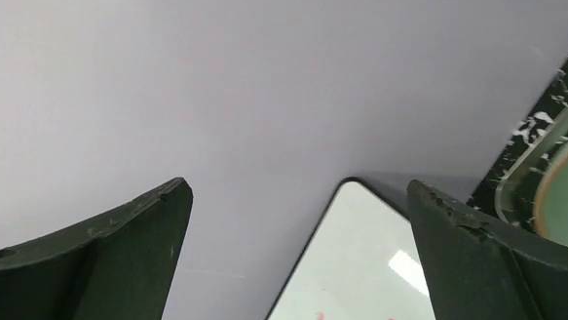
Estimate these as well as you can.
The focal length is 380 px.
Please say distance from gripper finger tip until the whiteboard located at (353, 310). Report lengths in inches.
12.5
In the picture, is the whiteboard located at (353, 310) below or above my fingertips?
below
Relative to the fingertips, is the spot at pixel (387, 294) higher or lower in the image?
lower
